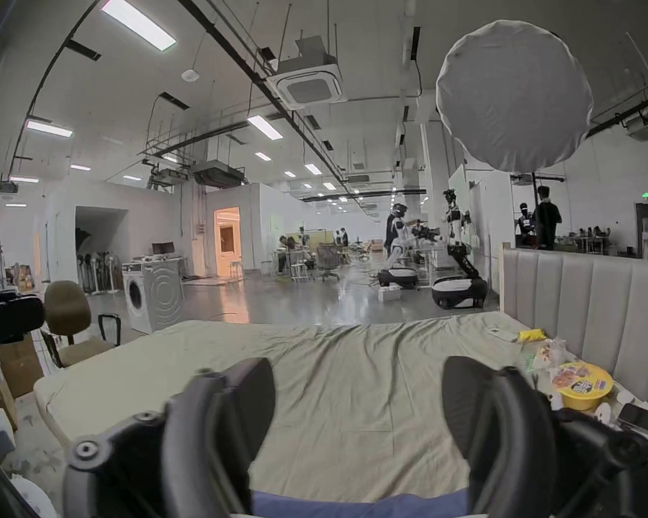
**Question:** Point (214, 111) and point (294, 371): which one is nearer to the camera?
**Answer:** point (294, 371)

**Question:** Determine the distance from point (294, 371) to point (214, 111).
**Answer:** 7.94 meters

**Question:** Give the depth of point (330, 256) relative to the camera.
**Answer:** 5.70 meters

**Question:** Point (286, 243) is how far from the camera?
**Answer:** 7.10 meters

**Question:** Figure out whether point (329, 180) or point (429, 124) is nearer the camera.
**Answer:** point (429, 124)

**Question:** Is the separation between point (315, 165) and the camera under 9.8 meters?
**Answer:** yes

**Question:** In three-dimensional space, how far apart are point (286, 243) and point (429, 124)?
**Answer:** 5.30 meters

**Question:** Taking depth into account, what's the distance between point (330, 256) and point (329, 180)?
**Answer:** 3.58 meters

